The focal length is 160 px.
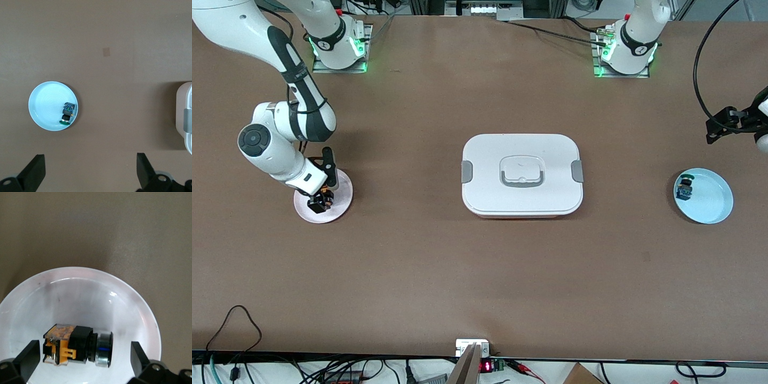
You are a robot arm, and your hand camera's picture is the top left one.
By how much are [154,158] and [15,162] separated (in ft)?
1.801

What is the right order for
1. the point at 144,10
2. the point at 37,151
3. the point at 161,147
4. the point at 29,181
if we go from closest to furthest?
the point at 29,181, the point at 144,10, the point at 161,147, the point at 37,151

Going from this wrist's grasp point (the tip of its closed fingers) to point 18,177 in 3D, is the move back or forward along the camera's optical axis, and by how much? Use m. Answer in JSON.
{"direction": "back", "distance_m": 0.048}

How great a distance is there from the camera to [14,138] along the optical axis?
2.027 ft

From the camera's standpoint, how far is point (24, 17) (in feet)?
1.842

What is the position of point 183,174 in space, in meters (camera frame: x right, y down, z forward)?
(0.332, 0.300, 0.571)

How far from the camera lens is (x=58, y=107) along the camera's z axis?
1.919 feet

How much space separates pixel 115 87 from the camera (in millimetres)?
559

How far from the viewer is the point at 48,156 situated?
61.3cm

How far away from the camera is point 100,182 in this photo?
0.606m

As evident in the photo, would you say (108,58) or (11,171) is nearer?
(108,58)

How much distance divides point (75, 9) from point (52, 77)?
9.95 inches

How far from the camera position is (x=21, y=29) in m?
0.567

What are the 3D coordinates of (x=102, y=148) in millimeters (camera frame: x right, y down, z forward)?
(25, 199, 589)

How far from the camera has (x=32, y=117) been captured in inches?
22.92

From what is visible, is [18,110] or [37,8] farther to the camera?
[18,110]

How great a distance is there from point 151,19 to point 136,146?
456 mm

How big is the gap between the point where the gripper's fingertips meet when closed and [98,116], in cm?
41.3

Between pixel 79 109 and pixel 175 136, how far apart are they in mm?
372

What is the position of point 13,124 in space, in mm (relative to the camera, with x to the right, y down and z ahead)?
(-322, 110, 612)

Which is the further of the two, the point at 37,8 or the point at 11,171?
the point at 11,171

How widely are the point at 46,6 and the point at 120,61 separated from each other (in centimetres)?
32.4

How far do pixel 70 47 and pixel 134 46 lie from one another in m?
0.226

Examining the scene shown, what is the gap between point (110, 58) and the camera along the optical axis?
1.801ft

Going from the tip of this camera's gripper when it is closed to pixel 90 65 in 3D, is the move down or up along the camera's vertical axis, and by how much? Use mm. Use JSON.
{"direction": "up", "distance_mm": 172}

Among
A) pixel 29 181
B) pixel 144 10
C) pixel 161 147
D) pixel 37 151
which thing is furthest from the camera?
pixel 37 151

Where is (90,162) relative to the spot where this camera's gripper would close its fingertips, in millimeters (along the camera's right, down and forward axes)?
(-17, 195, 436)
